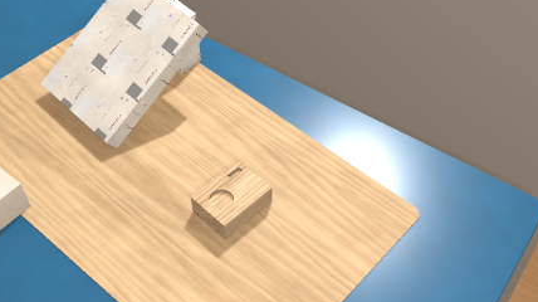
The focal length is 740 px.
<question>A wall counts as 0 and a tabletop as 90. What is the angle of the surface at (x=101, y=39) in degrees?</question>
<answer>59 deg.</answer>
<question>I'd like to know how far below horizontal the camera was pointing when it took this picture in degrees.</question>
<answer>51 deg.</answer>
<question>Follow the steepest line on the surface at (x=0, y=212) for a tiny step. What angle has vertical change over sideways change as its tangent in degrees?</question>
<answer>90 deg.</answer>
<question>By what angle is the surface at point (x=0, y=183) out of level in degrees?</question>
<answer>0 deg.</answer>
